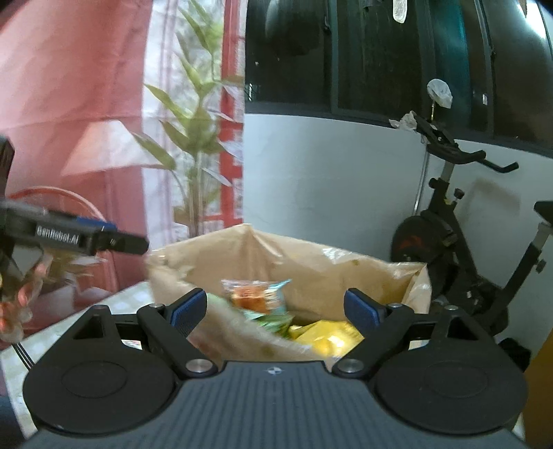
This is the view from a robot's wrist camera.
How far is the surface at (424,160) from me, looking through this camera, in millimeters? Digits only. 1367
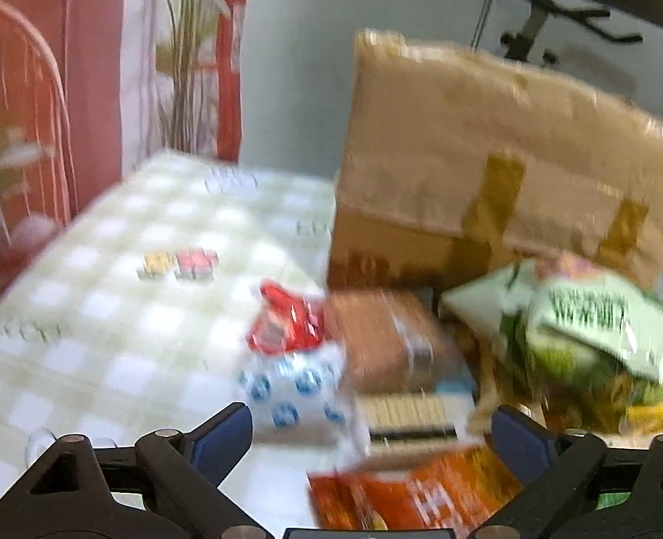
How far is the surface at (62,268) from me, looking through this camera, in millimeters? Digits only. 381
